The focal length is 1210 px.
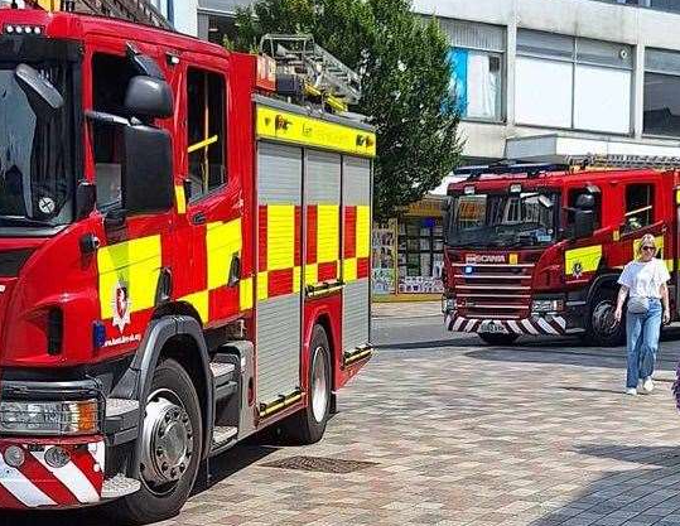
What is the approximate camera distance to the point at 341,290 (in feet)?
33.4

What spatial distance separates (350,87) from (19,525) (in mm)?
5681

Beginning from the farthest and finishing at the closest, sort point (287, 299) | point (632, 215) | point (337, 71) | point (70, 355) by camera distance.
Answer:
point (632, 215) > point (337, 71) > point (287, 299) > point (70, 355)

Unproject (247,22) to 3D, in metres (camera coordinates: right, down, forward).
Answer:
(-1.86, -4.87, 24.35)

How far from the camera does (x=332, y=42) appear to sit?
2443 centimetres

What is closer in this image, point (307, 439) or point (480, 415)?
point (307, 439)

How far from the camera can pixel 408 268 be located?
106 feet

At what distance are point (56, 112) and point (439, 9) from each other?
88.2 ft

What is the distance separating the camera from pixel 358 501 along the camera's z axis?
748 cm

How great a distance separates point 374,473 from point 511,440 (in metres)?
1.84

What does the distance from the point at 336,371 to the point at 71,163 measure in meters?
4.72

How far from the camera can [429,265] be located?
32.8m

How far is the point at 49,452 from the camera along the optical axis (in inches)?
225

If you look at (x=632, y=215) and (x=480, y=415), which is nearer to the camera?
(x=480, y=415)

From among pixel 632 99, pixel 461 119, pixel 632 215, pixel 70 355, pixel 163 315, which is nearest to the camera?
pixel 70 355

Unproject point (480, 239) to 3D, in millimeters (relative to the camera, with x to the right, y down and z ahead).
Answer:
(2170, -371, 18683)

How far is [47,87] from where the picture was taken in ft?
18.9

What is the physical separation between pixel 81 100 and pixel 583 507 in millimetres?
3819

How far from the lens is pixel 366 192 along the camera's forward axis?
35.5ft

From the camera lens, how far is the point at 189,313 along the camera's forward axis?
6962mm

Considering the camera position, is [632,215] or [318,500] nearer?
[318,500]

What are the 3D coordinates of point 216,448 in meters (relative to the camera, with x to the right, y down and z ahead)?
(-0.74, 1.12, 7.34)

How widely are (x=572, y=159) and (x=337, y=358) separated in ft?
34.6
